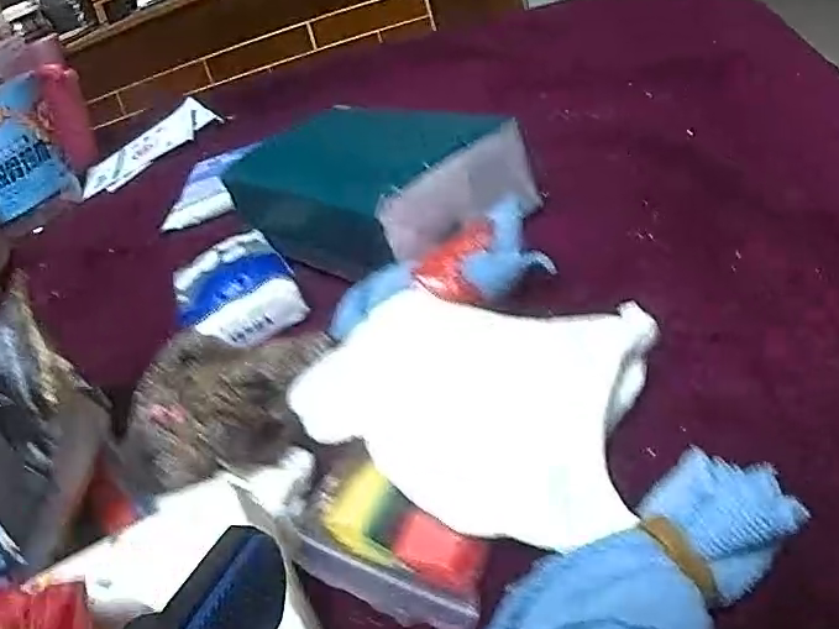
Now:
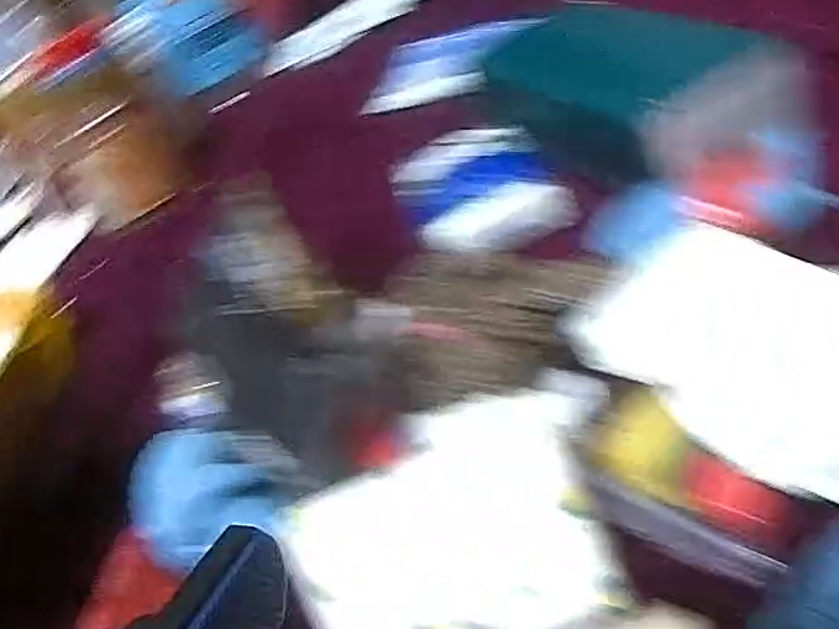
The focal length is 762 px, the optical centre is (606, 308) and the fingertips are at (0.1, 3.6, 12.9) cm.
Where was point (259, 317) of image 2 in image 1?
[8, 409]
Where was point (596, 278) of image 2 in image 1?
[313, 353]
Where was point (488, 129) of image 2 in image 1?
[251, 233]
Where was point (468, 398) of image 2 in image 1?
[198, 478]
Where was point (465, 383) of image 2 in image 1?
[193, 462]
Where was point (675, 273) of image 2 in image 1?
[380, 340]
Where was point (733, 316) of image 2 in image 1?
[425, 372]
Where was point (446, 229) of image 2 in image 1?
[200, 326]
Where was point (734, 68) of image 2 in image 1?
[461, 150]
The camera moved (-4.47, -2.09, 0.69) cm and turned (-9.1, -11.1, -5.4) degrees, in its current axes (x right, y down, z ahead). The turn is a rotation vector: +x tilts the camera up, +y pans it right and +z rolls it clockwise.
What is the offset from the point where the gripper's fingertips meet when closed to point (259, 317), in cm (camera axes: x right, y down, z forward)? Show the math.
Same point in image 1: (8, 409)
Lens distortion: too large to triangulate
Estimated depth ~ 21.4 cm
Right of the camera ~ -10.5 cm
Down from the camera ~ 0.3 cm
From the fingertips = (right, down, depth) - fingertips = (-10.5, 0.3, 21.4) - (0.1, 3.6, 12.9) = (-10.6, -3.3, 8.5) cm
If I closed now, would that point be between the fingertips? no
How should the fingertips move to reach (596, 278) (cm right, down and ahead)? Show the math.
Same point in image 1: (313, 353)
Lens distortion: too large to triangulate
Estimated depth ~ 21.7 cm
Right of the camera = (x - centre x) * depth / focal length = (596 - 606) * 21.7 / 762 = -0.3 cm
Down from the camera = (y - centre y) * depth / focal length = (278 - 308) * 21.7 / 762 = -0.9 cm
From the fingertips = (right, down, depth) - fingertips = (-0.3, -0.9, 21.7) - (0.1, 3.6, 12.9) = (-0.4, -4.5, 8.8) cm
If I closed now, would that point be between the fingertips? no
